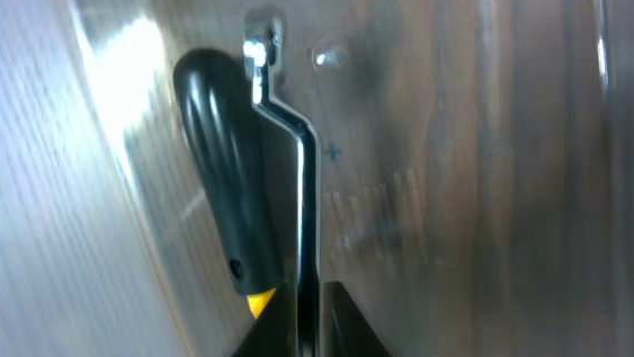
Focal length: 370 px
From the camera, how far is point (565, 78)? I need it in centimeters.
12.0
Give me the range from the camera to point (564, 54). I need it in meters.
0.118
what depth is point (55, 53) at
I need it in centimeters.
12.2
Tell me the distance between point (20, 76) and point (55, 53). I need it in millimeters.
16
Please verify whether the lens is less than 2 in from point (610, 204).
No.
